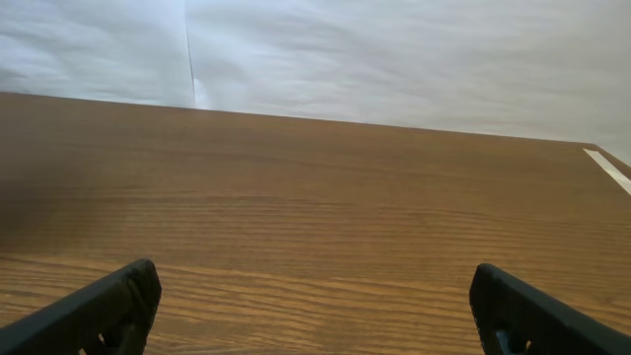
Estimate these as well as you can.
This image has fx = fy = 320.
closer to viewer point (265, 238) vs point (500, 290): point (500, 290)
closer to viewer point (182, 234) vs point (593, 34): point (182, 234)
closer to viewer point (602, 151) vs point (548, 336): point (548, 336)
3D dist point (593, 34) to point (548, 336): 68.9 centimeters
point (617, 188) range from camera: 50.8 centimeters
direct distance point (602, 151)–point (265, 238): 69.3 centimeters
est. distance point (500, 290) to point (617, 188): 60.5 centimeters
